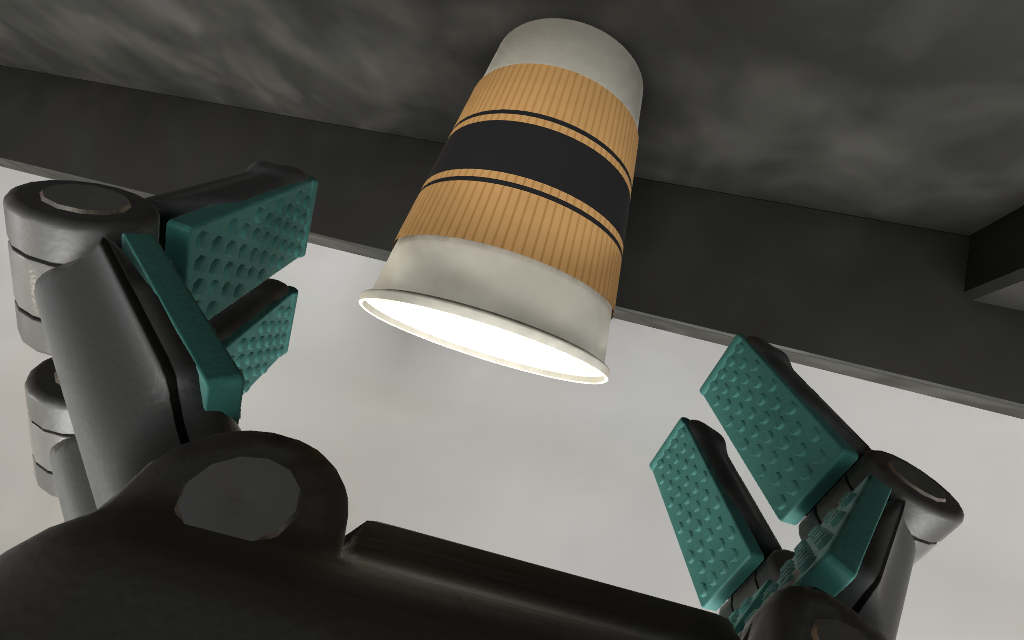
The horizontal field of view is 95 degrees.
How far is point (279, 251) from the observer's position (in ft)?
0.34

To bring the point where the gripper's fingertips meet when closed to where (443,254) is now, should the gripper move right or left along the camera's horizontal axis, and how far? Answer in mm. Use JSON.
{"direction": "left", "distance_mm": 18}

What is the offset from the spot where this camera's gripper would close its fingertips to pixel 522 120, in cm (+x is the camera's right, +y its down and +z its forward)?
(0.5, -6.8, 1.7)

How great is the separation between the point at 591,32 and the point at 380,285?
11.1 cm

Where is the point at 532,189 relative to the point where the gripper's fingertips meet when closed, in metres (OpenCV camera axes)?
(0.007, -0.044, 0.009)

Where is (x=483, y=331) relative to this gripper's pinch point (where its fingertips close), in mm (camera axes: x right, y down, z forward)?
(-11, -1, 80)

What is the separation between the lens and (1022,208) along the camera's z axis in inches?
7.09

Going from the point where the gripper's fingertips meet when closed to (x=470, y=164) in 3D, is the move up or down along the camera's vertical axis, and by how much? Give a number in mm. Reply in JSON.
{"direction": "up", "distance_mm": 54}

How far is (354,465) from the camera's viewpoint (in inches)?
11.70

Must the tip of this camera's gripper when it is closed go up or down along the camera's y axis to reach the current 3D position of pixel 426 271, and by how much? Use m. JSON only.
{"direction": "up", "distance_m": 0.020}

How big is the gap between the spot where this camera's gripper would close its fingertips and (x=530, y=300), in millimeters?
13

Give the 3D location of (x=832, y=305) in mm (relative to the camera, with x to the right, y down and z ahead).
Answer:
(141, -6, 208)

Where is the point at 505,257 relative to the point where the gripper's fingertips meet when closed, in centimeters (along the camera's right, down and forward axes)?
(-0.1, -2.3, 0.3)

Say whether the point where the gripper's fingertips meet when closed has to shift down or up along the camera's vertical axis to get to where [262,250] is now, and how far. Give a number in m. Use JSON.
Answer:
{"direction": "up", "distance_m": 0.020}

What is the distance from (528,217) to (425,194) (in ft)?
0.13

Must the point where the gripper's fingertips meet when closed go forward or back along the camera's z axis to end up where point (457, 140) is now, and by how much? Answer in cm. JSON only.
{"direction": "forward", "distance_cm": 2.6}

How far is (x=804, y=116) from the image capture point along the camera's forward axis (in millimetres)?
170

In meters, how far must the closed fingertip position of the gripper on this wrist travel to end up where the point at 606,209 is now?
0.06

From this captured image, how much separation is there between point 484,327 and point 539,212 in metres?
0.08

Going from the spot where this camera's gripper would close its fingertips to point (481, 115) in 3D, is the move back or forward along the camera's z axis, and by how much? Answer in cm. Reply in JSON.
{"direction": "forward", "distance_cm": 2.4}
